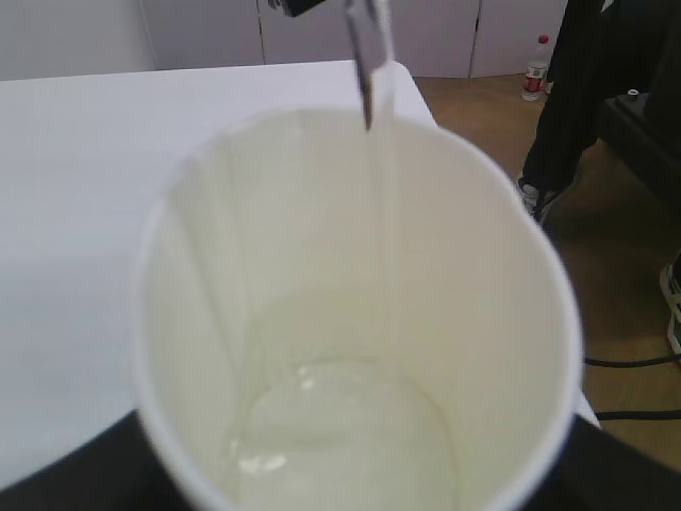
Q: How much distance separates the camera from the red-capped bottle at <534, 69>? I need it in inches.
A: 71.4
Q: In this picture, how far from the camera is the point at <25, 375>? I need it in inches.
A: 9.6
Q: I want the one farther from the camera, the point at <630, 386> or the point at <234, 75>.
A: point at <630, 386>
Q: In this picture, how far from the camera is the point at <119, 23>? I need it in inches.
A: 49.1
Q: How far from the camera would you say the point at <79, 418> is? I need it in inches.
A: 9.0
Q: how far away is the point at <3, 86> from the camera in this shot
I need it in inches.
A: 18.5
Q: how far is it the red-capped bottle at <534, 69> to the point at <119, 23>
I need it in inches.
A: 52.0
